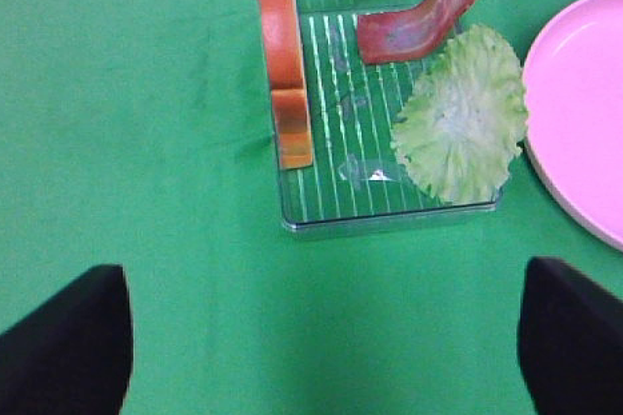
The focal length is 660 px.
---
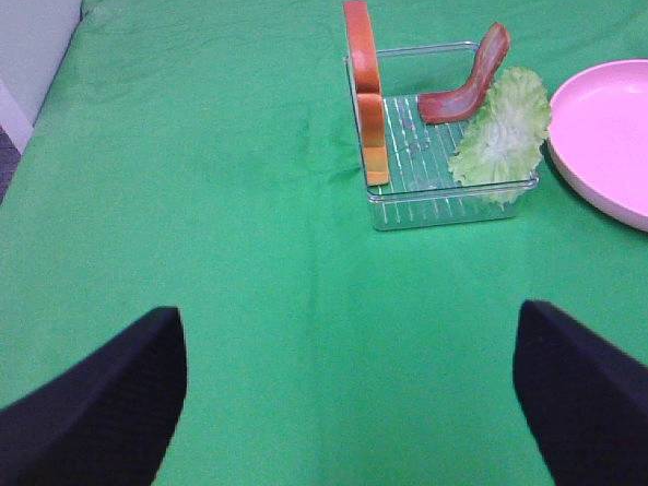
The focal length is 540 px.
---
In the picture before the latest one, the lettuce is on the right.
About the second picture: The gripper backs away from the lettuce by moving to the left.
